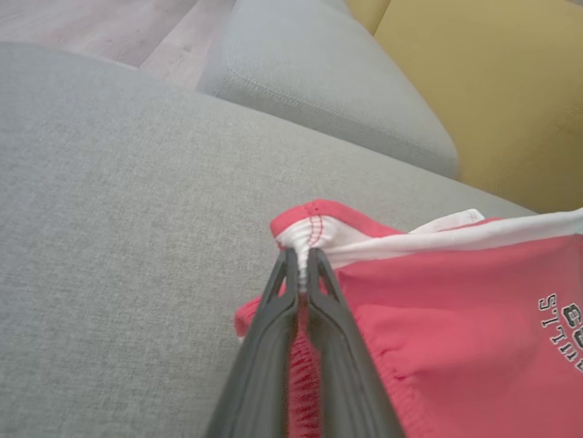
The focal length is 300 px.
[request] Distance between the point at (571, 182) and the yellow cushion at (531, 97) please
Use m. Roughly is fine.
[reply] 0.20 m
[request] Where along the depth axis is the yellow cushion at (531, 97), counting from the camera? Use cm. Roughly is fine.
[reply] 58 cm
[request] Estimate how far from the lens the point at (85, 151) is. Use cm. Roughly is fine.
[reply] 21 cm
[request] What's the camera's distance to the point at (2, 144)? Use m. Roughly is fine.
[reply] 0.19 m
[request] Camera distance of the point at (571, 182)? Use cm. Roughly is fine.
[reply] 59 cm
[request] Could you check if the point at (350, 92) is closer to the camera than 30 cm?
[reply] nope
